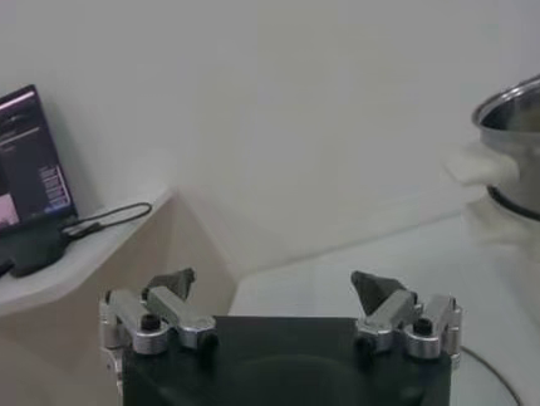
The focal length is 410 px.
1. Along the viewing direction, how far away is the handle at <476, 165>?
35.3 cm
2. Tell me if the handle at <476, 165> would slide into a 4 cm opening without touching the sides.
no
